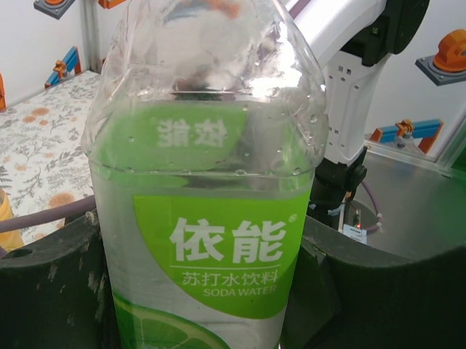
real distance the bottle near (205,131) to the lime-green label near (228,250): 1 inch
